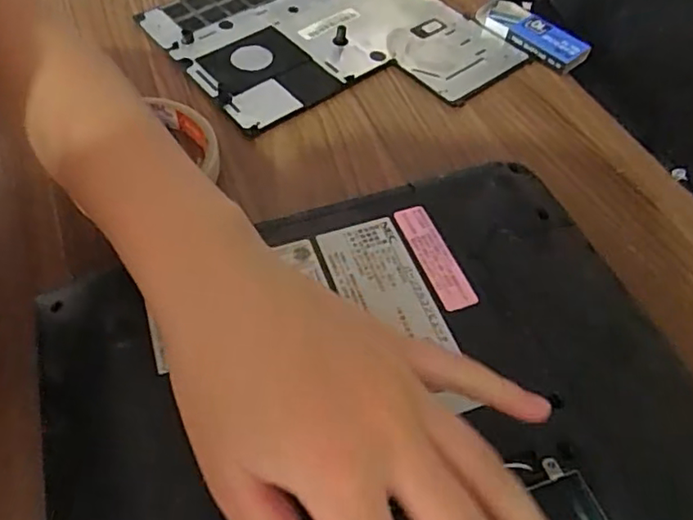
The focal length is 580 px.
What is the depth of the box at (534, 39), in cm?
43.3
